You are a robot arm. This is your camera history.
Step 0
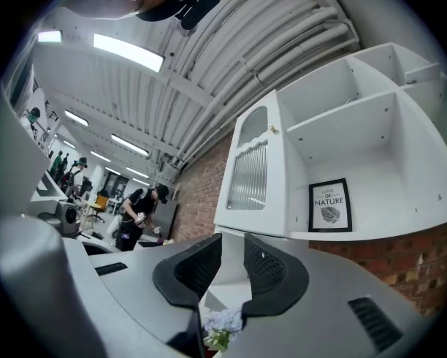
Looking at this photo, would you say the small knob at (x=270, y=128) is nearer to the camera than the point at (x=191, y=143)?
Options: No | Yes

Yes

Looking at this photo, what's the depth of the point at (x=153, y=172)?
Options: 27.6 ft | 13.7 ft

13.7 ft

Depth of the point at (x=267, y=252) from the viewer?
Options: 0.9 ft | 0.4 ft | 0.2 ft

0.2 ft

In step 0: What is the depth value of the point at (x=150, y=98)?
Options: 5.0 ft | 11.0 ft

5.0 ft

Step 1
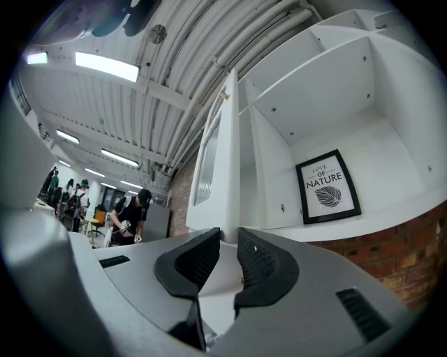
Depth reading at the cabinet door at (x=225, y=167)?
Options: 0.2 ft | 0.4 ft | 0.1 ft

0.4 ft

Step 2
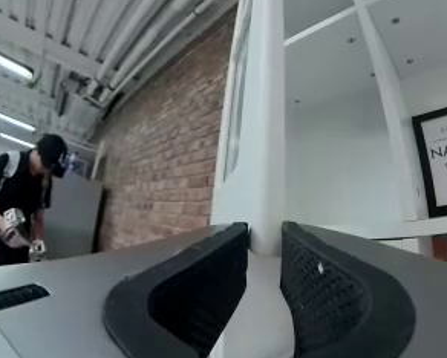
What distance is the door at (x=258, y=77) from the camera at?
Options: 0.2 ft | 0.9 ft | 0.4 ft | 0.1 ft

0.4 ft

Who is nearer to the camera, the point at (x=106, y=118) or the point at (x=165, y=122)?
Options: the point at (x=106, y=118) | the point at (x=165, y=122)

the point at (x=165, y=122)

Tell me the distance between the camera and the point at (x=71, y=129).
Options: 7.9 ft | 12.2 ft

12.2 ft

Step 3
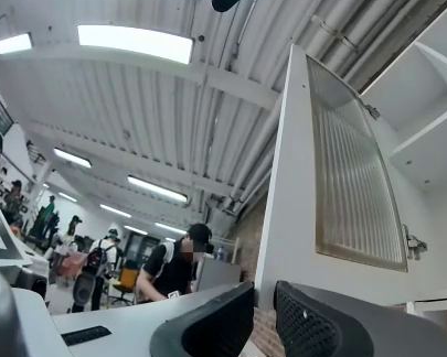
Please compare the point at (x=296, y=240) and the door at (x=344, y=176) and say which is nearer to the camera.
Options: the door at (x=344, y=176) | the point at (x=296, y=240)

the point at (x=296, y=240)

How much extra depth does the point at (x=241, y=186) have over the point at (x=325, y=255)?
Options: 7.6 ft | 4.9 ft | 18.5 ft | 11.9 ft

7.6 ft

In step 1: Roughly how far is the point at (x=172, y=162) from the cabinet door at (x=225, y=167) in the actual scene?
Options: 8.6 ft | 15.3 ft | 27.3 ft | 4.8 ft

8.6 ft

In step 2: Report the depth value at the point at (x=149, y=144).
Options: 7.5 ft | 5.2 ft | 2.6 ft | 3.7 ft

5.2 ft

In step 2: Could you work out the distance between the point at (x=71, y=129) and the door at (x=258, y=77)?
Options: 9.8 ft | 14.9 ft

14.9 ft

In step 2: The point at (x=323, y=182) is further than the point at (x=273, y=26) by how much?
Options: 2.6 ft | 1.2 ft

1.2 ft

